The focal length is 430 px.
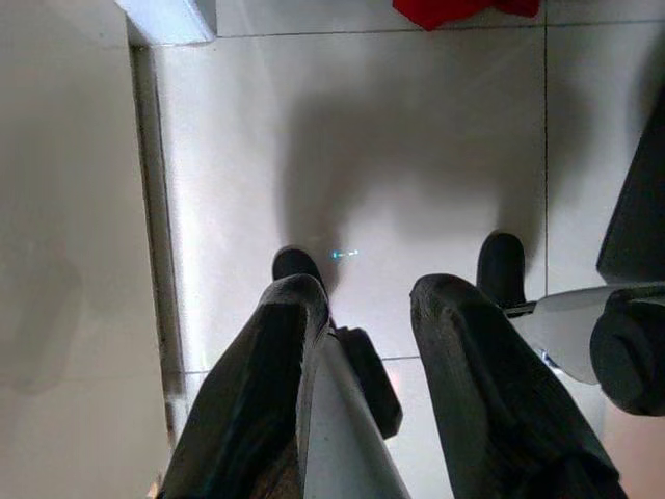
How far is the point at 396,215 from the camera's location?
630 millimetres

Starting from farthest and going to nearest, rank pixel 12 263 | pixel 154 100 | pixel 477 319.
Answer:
pixel 154 100, pixel 12 263, pixel 477 319

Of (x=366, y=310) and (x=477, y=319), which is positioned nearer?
(x=477, y=319)

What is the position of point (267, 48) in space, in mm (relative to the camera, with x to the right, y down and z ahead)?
(-96, -281, 592)

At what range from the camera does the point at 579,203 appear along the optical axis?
642 mm

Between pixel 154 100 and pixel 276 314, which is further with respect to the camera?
pixel 154 100

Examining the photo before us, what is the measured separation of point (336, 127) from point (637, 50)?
45.7 cm

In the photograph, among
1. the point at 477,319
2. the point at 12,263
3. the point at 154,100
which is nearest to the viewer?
the point at 477,319

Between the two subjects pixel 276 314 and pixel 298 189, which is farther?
pixel 298 189

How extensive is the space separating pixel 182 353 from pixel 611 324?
21.99 inches

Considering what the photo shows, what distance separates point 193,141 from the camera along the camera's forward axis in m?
0.603

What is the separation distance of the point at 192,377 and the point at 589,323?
54.1 cm

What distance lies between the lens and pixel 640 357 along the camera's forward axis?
11.76 inches

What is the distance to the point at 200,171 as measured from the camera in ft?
1.998

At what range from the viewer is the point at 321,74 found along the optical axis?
1.966 ft

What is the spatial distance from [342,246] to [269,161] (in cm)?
16.3

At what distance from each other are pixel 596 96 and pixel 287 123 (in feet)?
1.505

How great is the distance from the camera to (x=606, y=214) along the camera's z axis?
0.646m

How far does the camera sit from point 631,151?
0.637 m

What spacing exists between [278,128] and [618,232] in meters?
0.522

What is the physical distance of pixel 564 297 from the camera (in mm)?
417

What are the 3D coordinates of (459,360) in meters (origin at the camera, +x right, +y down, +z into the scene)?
(0.021, 0.019, 0.071)

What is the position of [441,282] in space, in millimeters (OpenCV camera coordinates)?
(23, 7, 94)
